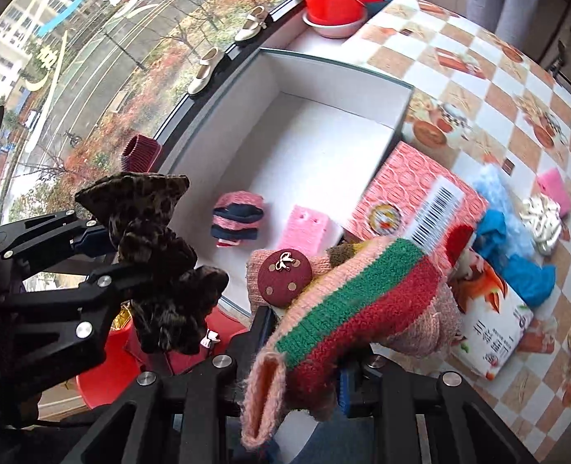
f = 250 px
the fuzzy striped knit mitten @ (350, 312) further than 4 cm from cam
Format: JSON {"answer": true}
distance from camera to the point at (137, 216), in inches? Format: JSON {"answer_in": 4.5}
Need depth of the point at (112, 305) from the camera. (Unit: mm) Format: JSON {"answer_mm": 90}
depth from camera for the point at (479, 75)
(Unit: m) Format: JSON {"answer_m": 0.280}
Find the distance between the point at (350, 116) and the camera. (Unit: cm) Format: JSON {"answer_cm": 32.3}
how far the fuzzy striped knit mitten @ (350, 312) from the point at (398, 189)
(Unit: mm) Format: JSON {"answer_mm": 103}
